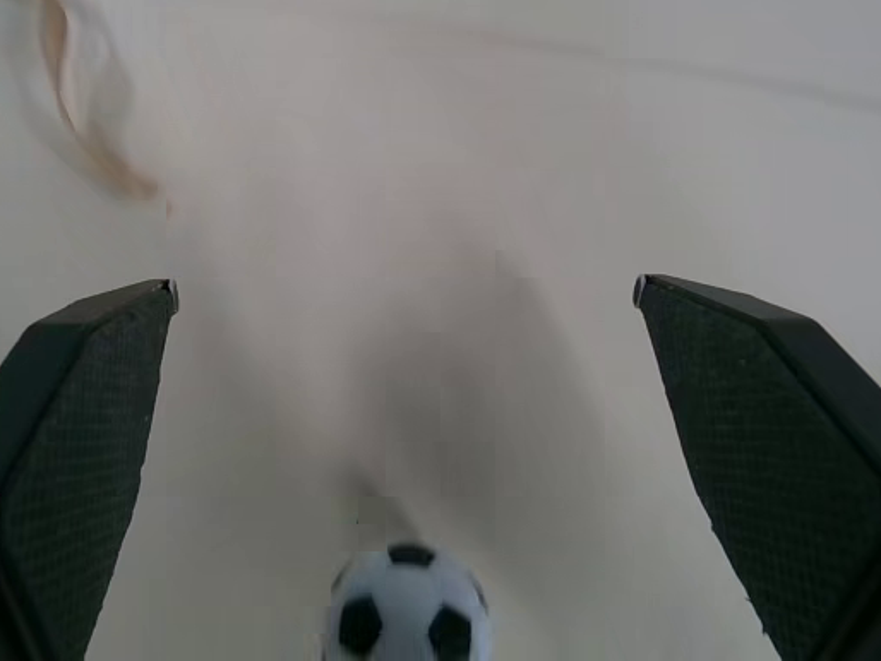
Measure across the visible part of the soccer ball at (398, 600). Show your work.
Physical size ≈ 2.1 cm
Endpoints: (329, 600), (485, 600)
Apparent size = 485 - 329 = 156 px
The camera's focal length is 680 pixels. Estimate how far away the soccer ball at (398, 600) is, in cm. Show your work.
Depth = focal length · physical size / apparent size = 680 · 2.1 / 156 = 9.2 cm
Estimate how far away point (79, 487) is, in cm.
6.9
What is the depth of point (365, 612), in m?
0.088
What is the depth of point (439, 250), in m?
0.152
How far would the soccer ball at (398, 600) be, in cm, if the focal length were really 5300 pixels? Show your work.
Depth = focal length · physical size / apparent size = 5300 · 2.1 / 156 = 71.3 cm
